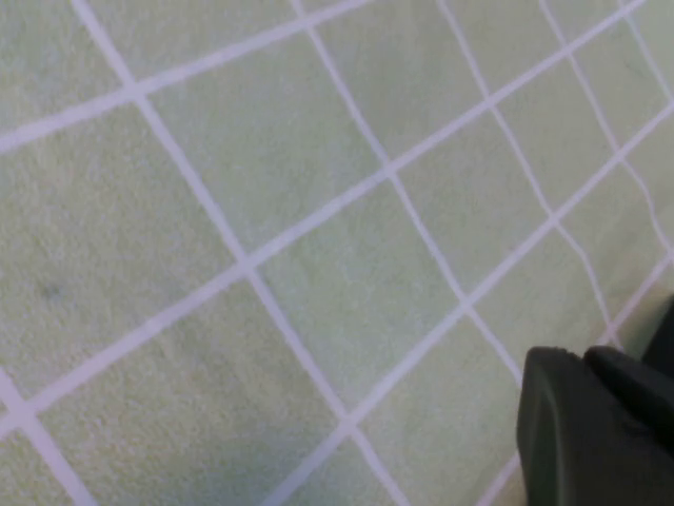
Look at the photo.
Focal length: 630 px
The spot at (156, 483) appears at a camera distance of one hundred ten millimetres.
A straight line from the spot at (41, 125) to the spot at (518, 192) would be one hundred twenty-five millimetres long.
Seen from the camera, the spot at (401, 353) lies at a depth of one hundred forty-six millimetres.
